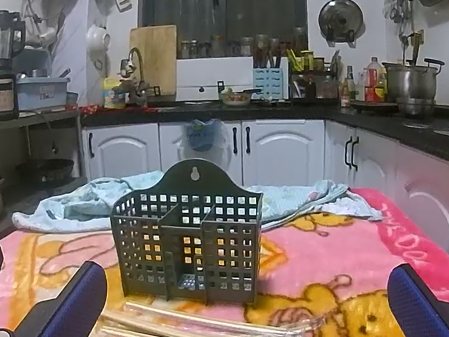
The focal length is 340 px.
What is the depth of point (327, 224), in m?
0.625
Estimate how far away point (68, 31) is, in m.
1.779
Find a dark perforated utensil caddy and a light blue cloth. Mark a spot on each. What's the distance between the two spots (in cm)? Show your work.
Dark perforated utensil caddy: pixel (187, 237), depth ≈ 37.6 cm
Light blue cloth: pixel (81, 211), depth ≈ 65.3 cm
Offset in the image plane ≈ 27.8 cm
Depth offset = 65.3 - 37.6 = 27.7 cm
Distance = sqrt(offset in the image plane^2 + depth offset^2) = sqrt(27.8^2 + 27.7^2) = 39.2 cm
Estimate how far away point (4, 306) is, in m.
0.339
